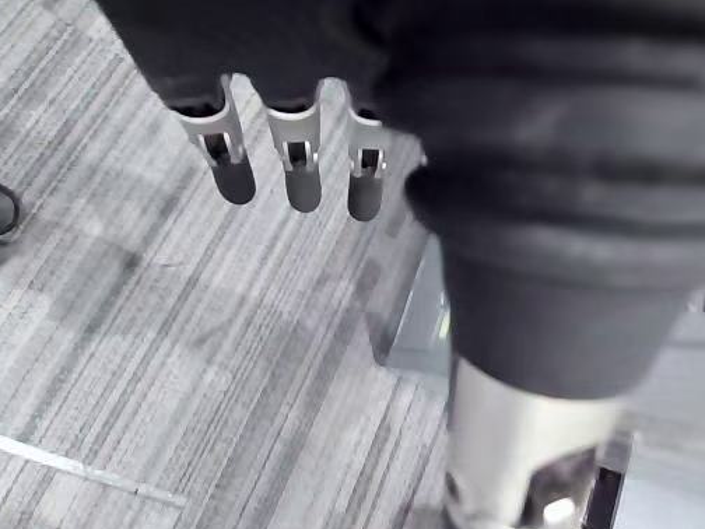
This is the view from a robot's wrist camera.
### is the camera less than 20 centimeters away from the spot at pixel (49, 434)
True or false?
False

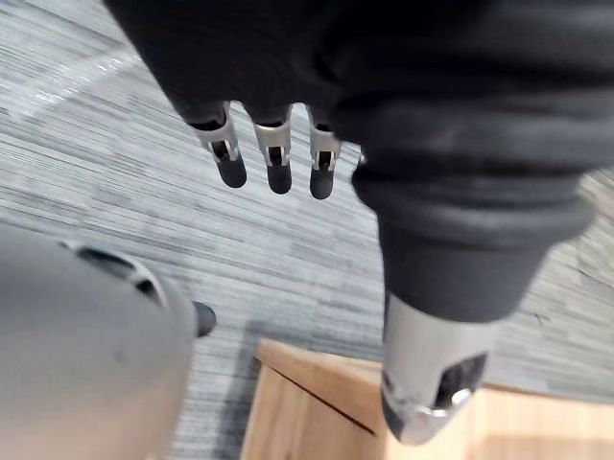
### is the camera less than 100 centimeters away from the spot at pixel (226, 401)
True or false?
True

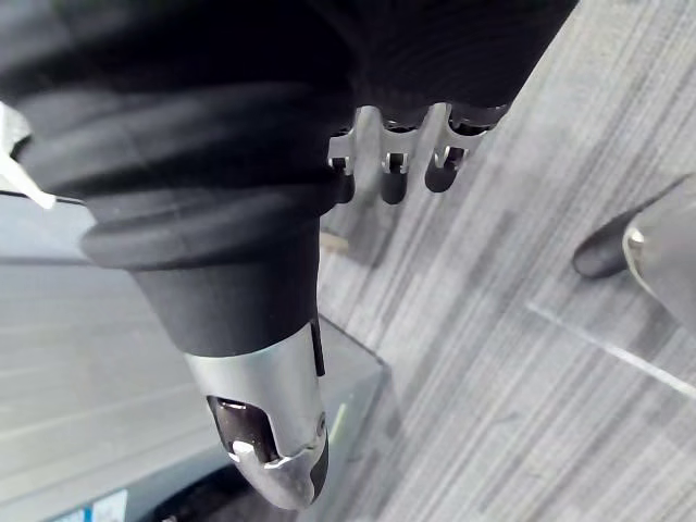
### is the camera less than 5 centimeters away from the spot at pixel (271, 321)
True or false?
False

